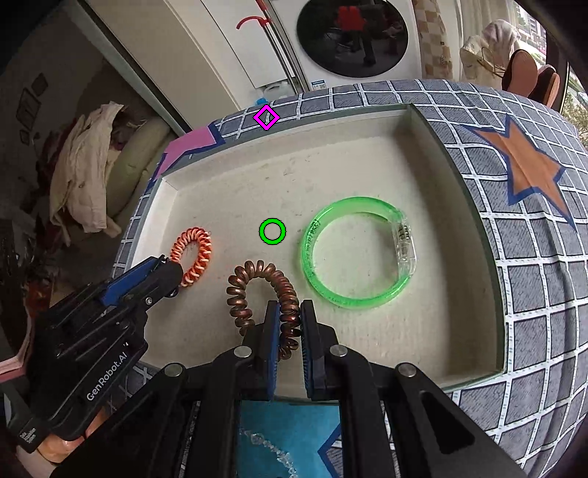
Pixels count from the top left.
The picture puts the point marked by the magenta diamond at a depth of 26.4 cm.
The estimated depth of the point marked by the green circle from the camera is 17.8 cm.
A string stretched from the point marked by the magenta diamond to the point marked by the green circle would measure 18.5 cm.
